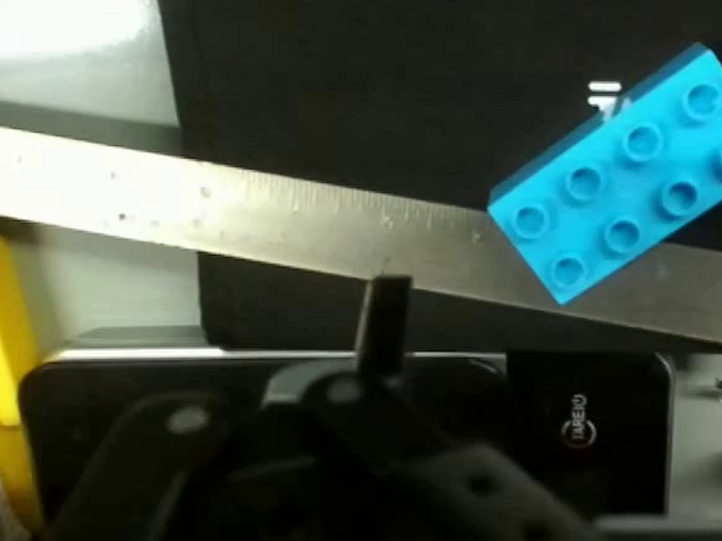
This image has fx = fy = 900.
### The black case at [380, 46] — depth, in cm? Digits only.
24.1

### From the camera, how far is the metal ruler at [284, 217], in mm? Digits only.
250

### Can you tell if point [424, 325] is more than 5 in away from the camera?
Yep.

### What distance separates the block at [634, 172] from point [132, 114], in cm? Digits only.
14.7

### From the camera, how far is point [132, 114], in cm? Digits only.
27.6

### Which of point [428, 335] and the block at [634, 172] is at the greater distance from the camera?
point [428, 335]

